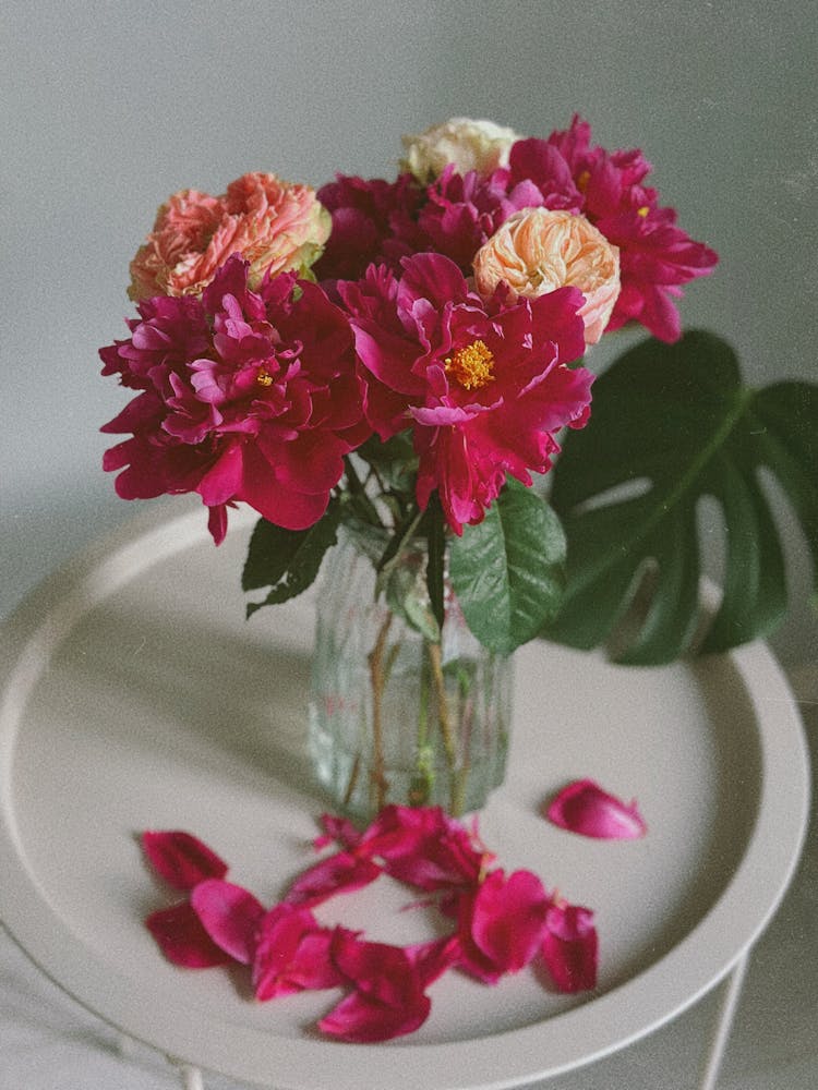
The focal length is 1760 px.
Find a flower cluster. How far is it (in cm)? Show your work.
Location: (388, 323)
Endpoints: (105, 427), (676, 227)
Apparent span = √((676 - 105)² + (427 - 227)²) = 605 px
Real span ≈ 27.8 cm
Depth = focal length · real span / apparent span = 1760 · 27.8 / 605 = 80.9 cm
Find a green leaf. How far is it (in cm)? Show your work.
Location: (510, 568)
Endpoints: (497, 651), (521, 485)
Apparent span = √((521 - 497)² + (651 - 485)²) = 168 px
Real span ≈ 8.8 cm
Depth = focal length · real span / apparent span = 1760 · 8.8 / 168 = 92.2 cm
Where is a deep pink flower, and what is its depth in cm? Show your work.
Location: (238, 399)
Endpoints: (103, 430), (353, 373)
Apparent span = √((353 - 103)² + (430 - 373)²) = 256 px
Real span ≈ 11.7 cm
Depth = focal length · real span / apparent span = 1760 · 11.7 / 256 = 80.4 cm
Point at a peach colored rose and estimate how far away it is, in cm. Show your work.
Location: (226, 232)
Endpoints: (132, 263), (324, 208)
Apparent span = √((324 - 132)² + (263 - 208)²) = 200 px
Real span ≈ 9.8 cm
Depth = focal length · real span / apparent span = 1760 · 9.8 / 200 = 86.2 cm
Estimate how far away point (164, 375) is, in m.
0.792
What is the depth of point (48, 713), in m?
1.164
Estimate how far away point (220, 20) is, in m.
1.279
